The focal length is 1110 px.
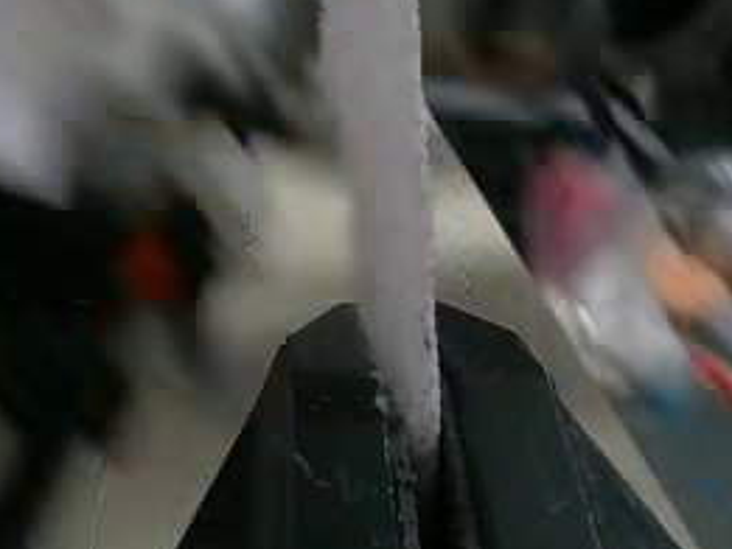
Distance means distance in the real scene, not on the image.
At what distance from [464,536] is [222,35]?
0.128m

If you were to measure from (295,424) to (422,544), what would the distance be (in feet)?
0.038

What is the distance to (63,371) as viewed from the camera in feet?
0.675

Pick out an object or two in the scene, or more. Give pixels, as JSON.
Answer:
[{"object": "white strap", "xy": [371, 4]}]

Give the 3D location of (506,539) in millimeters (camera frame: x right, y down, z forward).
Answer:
(8, 15, 65)

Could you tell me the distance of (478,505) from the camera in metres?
0.068

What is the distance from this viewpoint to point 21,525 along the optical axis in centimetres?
20.1

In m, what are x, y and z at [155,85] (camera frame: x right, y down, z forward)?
(-0.035, -0.031, 0.181)

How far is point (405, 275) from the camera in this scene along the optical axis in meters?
0.076

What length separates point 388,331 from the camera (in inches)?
3.00

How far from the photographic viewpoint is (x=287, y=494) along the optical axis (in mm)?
66

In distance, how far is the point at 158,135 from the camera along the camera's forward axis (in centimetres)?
18.7

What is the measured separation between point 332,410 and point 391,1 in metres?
0.027

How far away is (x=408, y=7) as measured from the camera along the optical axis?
7.2 centimetres
